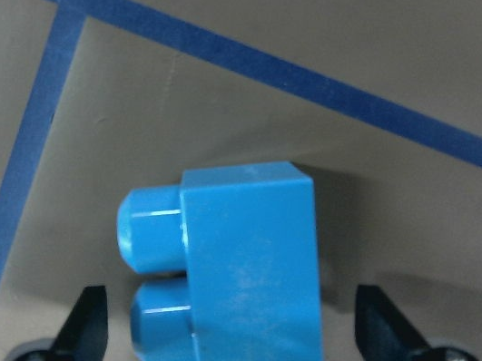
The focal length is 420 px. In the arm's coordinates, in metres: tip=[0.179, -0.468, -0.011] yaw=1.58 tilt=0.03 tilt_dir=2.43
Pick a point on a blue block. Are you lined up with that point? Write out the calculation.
Blue block: pixel (234, 227)
Going straight down, the gripper lands at: (234, 295)
Offset right in the picture ≈ -0.003 m
Offset up in the picture ≈ 0.037 m
Picture right, in the arm's axes = (cos(yaw), sin(yaw)) = (cos(1.58), sin(1.58)) = (-0.009, 1.000)
Picture up, in the arm's axes = (-sin(yaw), cos(yaw)) = (-1.000, -0.009)
Move = offset right · picture right + offset up · picture up = -0.003 · (-0.009, 1.000) + 0.037 · (-1.000, -0.009) = (-0.037, -0.003) m
Target = tip + move = (0.179, -0.468) + (-0.037, -0.003) = (0.142, -0.471) m
Distance to move = √((-0.037)² + (-0.003)²) = 0.037 m
Lined up (within 0.02 m)? 0.037 ≥ 0.02, so no
